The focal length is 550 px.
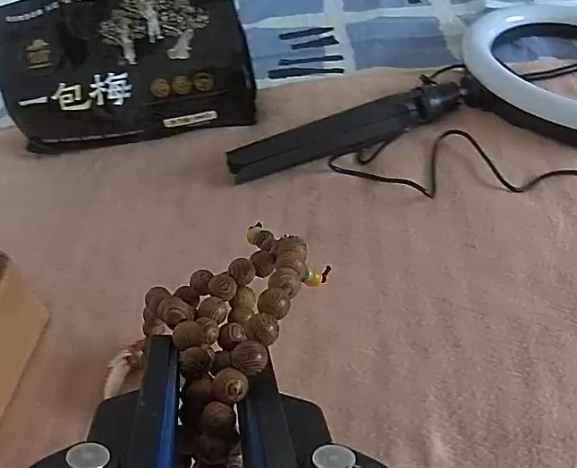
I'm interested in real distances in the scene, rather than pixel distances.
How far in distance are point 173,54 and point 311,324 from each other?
0.876ft

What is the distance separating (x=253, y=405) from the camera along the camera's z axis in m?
0.094

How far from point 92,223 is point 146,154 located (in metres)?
0.090

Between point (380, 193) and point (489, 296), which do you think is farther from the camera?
point (380, 193)

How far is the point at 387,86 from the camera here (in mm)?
496

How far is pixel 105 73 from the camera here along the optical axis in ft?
1.521

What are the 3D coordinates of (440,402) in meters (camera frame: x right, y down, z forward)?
(0.087, 0.094, 0.292)

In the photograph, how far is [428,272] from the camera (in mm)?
357

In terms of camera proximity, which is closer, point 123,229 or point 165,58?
point 123,229

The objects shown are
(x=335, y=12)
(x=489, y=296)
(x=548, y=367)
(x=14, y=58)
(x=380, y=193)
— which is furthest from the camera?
(x=335, y=12)

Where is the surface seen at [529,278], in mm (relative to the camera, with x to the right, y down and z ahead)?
(161, 30, 341)

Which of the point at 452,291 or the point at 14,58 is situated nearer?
the point at 452,291

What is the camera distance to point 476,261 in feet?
1.169

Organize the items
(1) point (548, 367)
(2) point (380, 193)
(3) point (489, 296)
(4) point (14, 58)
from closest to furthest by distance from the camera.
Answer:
1. (1) point (548, 367)
2. (3) point (489, 296)
3. (2) point (380, 193)
4. (4) point (14, 58)

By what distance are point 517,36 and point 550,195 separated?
0.247 m

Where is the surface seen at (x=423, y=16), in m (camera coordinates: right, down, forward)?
(0.174, -0.264, 0.631)

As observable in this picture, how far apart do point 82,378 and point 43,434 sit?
47mm

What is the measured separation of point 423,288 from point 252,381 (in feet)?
0.869

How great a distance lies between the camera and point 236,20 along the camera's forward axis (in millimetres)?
441

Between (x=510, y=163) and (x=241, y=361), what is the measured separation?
1.219 ft

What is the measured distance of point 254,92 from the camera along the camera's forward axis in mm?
489

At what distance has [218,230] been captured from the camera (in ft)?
1.341

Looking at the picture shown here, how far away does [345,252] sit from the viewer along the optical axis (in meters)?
0.379
